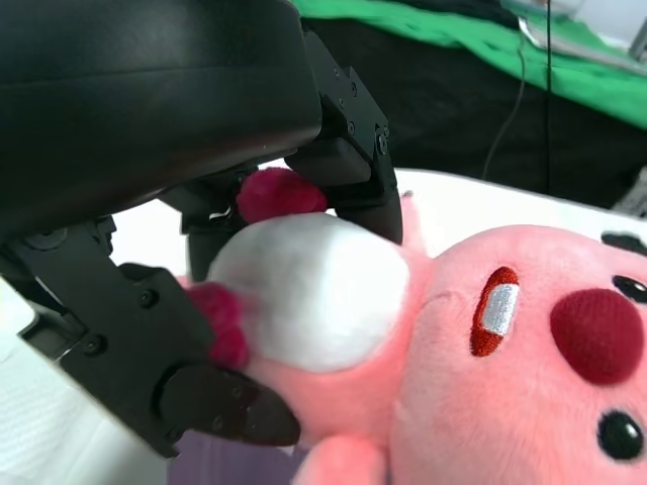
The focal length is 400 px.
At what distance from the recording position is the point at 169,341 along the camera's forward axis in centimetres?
9.2

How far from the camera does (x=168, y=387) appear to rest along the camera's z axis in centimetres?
9.0

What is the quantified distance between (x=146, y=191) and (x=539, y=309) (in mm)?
99

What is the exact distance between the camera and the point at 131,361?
0.08 meters

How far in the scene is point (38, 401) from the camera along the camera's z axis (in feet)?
0.63

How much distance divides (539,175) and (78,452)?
31.69 inches

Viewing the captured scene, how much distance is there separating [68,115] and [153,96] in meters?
0.01

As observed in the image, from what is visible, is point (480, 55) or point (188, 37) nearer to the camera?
point (188, 37)

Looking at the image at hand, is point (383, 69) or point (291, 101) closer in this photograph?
point (291, 101)

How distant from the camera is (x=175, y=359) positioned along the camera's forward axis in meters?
0.09

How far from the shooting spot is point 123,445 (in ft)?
0.61

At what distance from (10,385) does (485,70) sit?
0.72m

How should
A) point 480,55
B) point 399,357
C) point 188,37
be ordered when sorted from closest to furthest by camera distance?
point 188,37, point 399,357, point 480,55

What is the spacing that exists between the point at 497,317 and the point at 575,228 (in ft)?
1.36

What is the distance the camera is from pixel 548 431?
0.293ft

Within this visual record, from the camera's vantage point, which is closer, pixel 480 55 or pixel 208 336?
pixel 208 336

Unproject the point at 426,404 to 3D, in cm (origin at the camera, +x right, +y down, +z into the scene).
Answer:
(2.6, 4.4, 10.8)

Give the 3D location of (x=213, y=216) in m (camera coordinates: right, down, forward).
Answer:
(-0.048, -0.011, 0.166)

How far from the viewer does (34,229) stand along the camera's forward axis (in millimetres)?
63

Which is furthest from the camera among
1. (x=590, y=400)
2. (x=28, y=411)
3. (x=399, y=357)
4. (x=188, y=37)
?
(x=28, y=411)

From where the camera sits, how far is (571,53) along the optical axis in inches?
28.92

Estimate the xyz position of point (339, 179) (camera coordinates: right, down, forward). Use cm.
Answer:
(0.4, -2.4, 15.2)
